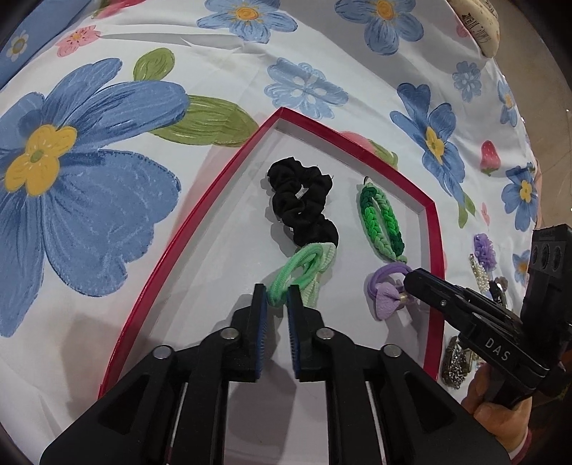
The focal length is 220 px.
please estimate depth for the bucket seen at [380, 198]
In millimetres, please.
I don't see any bucket in this image.
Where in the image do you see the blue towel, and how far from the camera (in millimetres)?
I don't see the blue towel anywhere in the frame.
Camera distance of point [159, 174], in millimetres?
The camera is 134 mm from point [159, 174].
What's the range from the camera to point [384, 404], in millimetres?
Estimated at 48 mm.
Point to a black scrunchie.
[304, 207]
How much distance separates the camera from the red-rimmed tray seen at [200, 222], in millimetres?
I'd estimate 136 mm.
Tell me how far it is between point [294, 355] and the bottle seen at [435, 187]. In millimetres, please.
I don't see the bottle anywhere in the frame.
